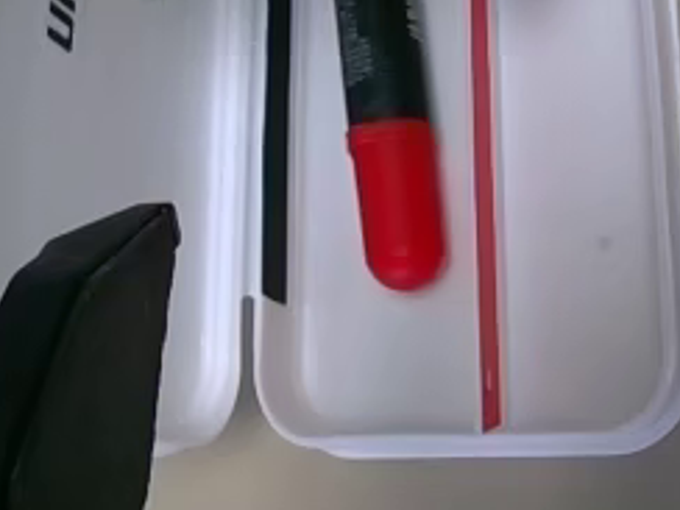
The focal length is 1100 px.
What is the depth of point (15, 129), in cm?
18.9
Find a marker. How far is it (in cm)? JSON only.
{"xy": [391, 140], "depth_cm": 21.9}
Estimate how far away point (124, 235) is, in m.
0.113
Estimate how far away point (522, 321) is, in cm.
21.3
